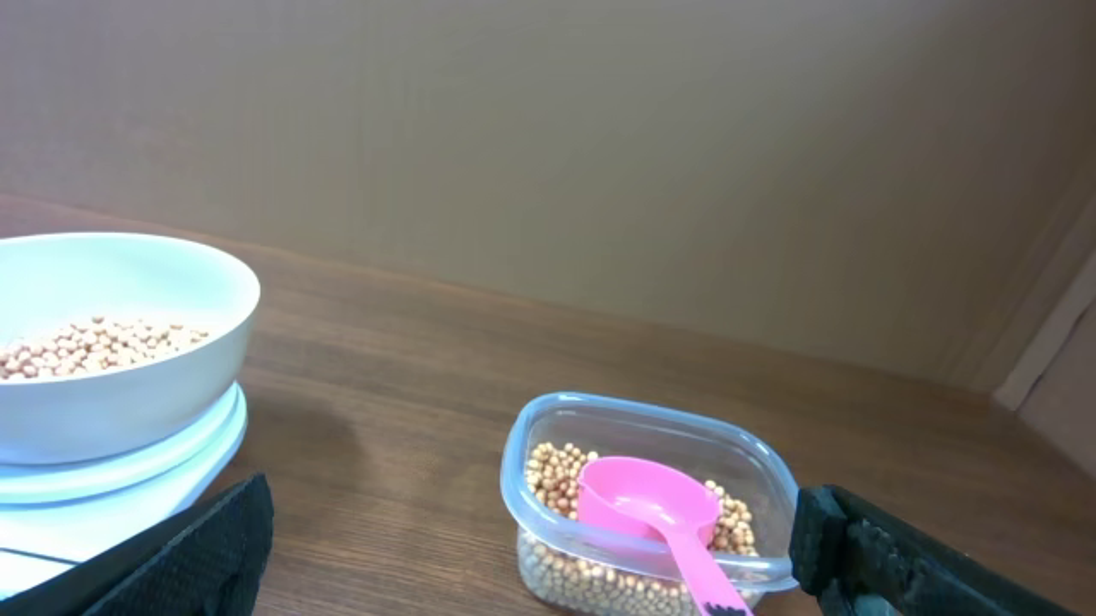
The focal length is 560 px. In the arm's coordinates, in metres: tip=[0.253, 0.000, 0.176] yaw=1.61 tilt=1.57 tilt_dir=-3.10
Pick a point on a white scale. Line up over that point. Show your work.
White scale: pixel (77, 505)
Spot straight below the gripper: below the image
Error right in the image ≈ -0.193 m
Error up in the image ≈ 0.125 m
Image right, in the arm's axes = (cos(yaw), sin(yaw)) = (cos(1.61), sin(1.61)) = (-0.039, 0.999)
Image up, in the arm's axes = (-sin(yaw), cos(yaw)) = (-0.999, -0.039)
Move = error right · image right + error up · image up = -0.193 · (-0.039, 0.999) + 0.125 · (-0.999, -0.039) = (-0.117, -0.198) m
Goal = tip + move = (0.253, 0.000) + (-0.117, -0.198) = (0.136, -0.198) m
Distance to move = √((-0.117)² + (-0.198)²) = 0.230 m
Lined up to begin with (within 0.02 m)? 0.230 ≥ 0.02, so no
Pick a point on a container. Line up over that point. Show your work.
Container: pixel (600, 572)
Spot straight below the gripper: below the image
Error right in the image ≈ 0.057 m
Error up in the image ≈ 0.115 m
Image right, in the arm's axes = (cos(yaw), sin(yaw)) = (cos(1.61), sin(1.61)) = (-0.039, 0.999)
Image up, in the arm's axes = (-sin(yaw), cos(yaw)) = (-0.999, -0.039)
Move = error right · image right + error up · image up = 0.057 · (-0.039, 0.999) + 0.115 · (-0.999, -0.039) = (-0.117, 0.052) m
Goal = tip + move = (0.253, 0.000) + (-0.117, 0.052) = (0.136, 0.052) m
Distance to move = √((-0.117)² + 0.052²) = 0.128 m
Lined up to begin with (within 0.02 m)? 0.128 ≥ 0.02, so no
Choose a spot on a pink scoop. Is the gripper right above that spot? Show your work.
Pink scoop: pixel (641, 498)
Spot straight below the gripper: below the image
Error right in the image ≈ 0.088 m
Error up in the image ≈ 0.176 m
Image right, in the arm's axes = (cos(yaw), sin(yaw)) = (cos(1.61), sin(1.61)) = (-0.039, 0.999)
Image up, in the arm's axes = (-sin(yaw), cos(yaw)) = (-0.999, -0.039)
Move = error right · image right + error up · image up = 0.088 · (-0.039, 0.999) + 0.176 · (-0.999, -0.039) = (-0.179, 0.081) m
Goal = tip + move = (0.253, 0.000) + (-0.179, 0.081) = (0.074, 0.081) m
Distance to move = √((-0.179)² + 0.081²) = 0.196 m
Lined up (within 0.02 m)? 0.196 ≥ 0.02, so no
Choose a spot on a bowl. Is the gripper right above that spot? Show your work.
Bowl: pixel (77, 276)
Spot straight below the gripper: below the image
Error right in the image ≈ -0.276 m
Error up in the image ≈ 0.246 m
Image right, in the arm's axes = (cos(yaw), sin(yaw)) = (cos(1.61), sin(1.61)) = (-0.039, 0.999)
Image up, in the arm's axes = (-sin(yaw), cos(yaw)) = (-0.999, -0.039)
Move = error right · image right + error up · image up = -0.276 · (-0.039, 0.999) + 0.246 · (-0.999, -0.039) = (-0.235, -0.285) m
Goal = tip + move = (0.253, 0.000) + (-0.235, -0.285) = (0.018, -0.285) m
Distance to move = √((-0.235)² + (-0.285)²) = 0.369 m
Lined up (within 0.02 m)? 0.369 ≥ 0.02, so no
